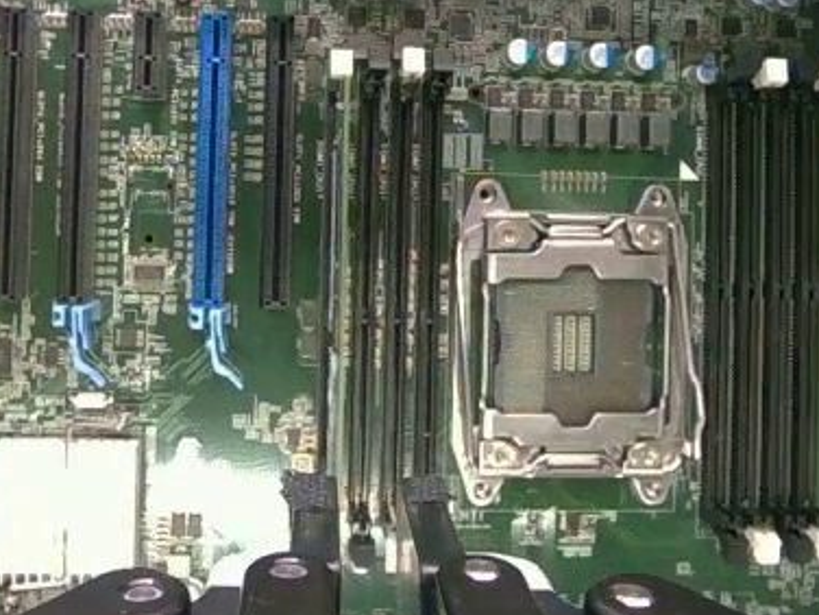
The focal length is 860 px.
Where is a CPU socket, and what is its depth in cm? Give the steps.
Position in the image: (576, 380)
Edge pixels: (577, 212), (577, 476)
Size in the image = 476 - 212 = 264 px
Real size ≈ 8.3 cm
Distance = focal length * real size / size in the image = 860 * 8.3 / 264 = 27.0 cm
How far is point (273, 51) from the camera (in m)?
0.270
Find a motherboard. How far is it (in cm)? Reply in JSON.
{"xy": [367, 188], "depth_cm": 27.3}
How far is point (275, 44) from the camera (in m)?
0.270
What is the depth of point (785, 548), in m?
0.263
